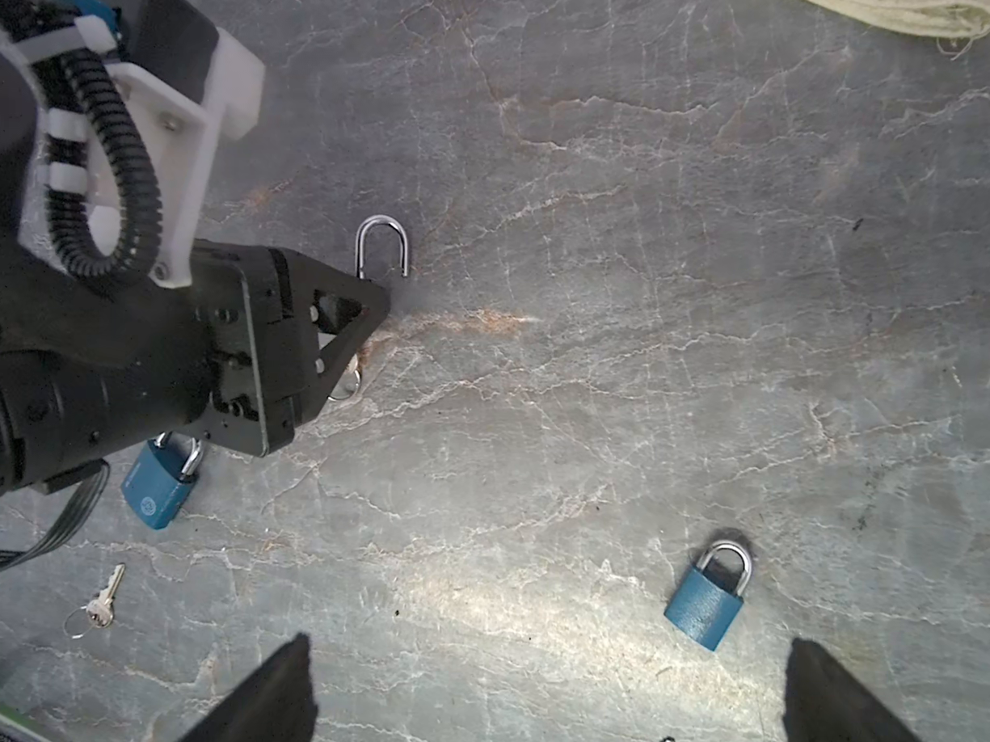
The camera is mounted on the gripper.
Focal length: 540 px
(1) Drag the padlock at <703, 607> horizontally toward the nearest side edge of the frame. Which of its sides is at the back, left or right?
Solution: Left
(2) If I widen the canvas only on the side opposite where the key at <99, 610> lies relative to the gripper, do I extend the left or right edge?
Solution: Right
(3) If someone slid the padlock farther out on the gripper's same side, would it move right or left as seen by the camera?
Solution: Right
